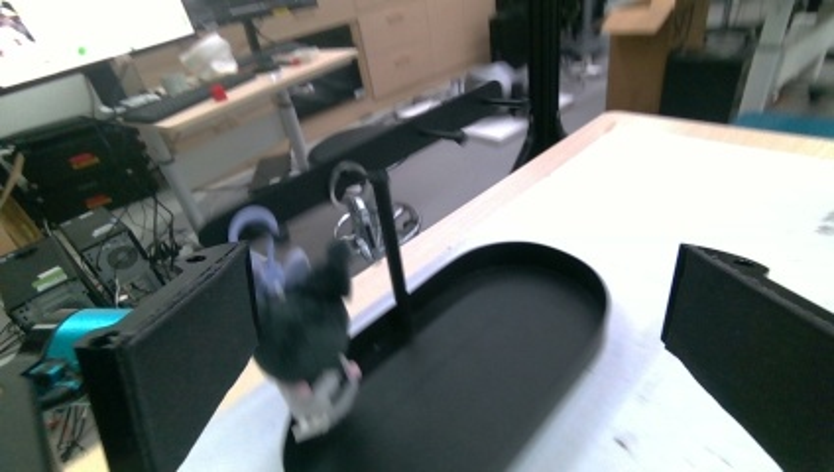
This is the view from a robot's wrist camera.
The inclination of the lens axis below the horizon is 34°.
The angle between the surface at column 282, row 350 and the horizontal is 87°.
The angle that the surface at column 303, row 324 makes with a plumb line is 9°.
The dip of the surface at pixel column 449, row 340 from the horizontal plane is 1°.
